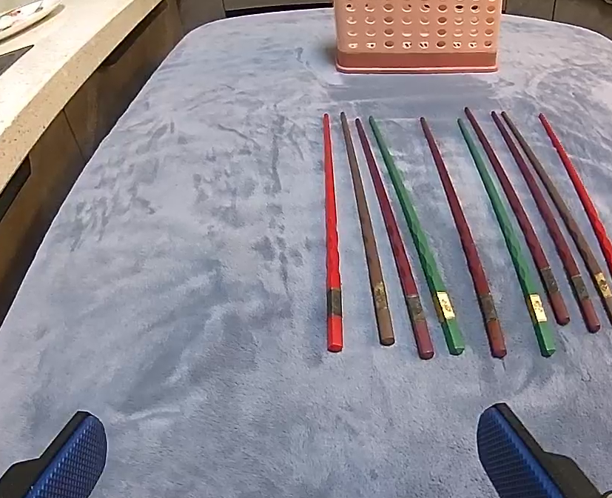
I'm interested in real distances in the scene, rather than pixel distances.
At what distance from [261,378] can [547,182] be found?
0.861ft

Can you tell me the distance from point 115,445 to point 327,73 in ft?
1.358

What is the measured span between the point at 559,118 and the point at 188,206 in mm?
355

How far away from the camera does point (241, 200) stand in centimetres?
33.6

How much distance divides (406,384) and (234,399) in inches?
3.57

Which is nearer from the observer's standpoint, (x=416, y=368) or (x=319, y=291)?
(x=416, y=368)

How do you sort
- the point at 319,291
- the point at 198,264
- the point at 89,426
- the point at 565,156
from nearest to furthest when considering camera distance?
the point at 89,426
the point at 319,291
the point at 198,264
the point at 565,156

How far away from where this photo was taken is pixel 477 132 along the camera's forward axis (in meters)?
0.373

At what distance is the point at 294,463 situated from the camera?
0.663 feet

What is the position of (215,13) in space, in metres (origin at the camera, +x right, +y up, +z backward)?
(-0.184, 0.496, -0.854)

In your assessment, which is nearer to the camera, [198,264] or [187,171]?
[198,264]

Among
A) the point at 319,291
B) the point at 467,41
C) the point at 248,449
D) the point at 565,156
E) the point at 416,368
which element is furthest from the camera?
the point at 467,41

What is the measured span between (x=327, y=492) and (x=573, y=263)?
0.212 metres

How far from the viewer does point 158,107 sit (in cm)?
45.6

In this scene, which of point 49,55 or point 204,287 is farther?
point 49,55

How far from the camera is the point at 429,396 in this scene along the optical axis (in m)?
0.220

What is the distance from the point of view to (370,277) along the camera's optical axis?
276 millimetres

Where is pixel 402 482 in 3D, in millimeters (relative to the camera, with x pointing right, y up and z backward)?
(47, -109, -191)

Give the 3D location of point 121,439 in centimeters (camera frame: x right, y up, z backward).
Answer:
(-9.8, -10.1, -21.4)

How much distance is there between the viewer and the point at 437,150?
1.175 feet

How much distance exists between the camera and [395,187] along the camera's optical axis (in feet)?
1.082

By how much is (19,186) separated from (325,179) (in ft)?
0.912

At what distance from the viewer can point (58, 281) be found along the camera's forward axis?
0.972ft
